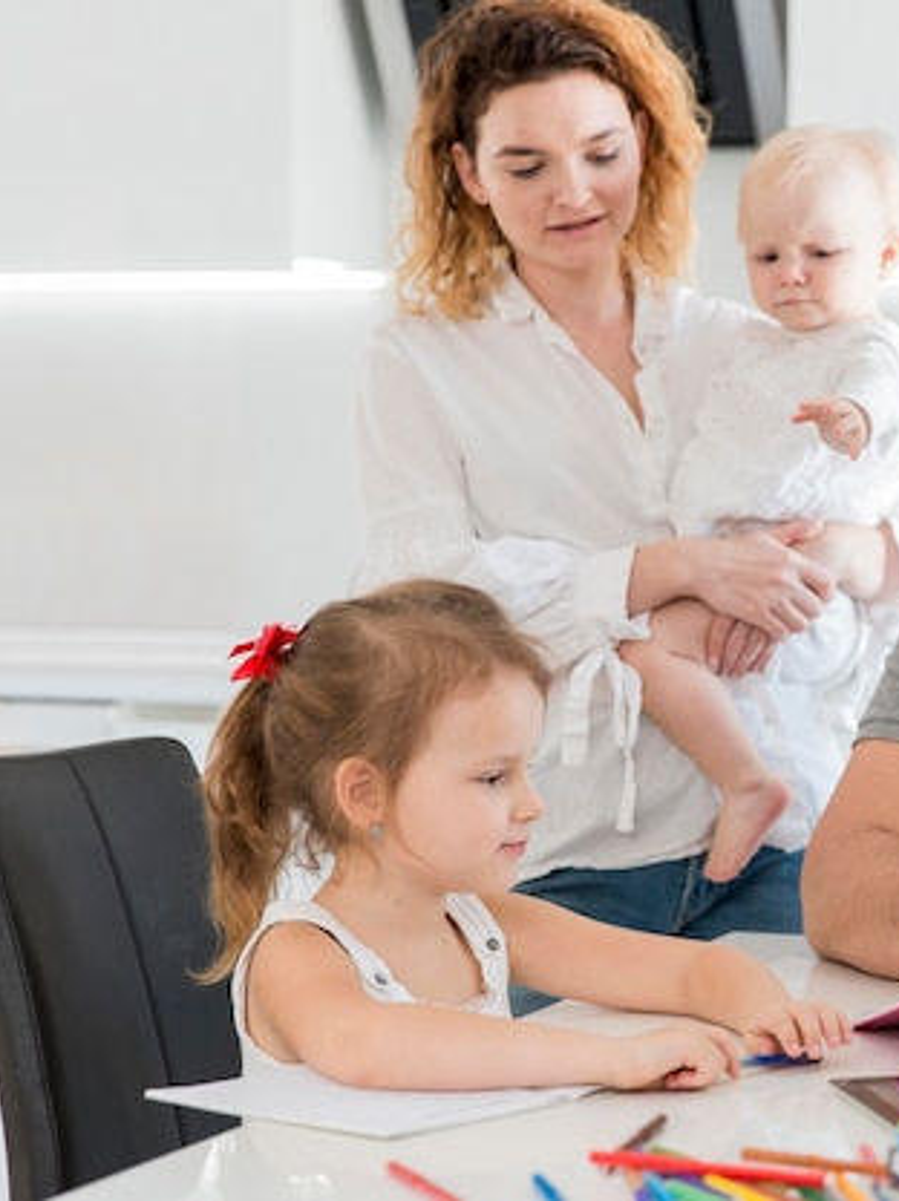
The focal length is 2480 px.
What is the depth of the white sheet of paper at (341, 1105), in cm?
139.0
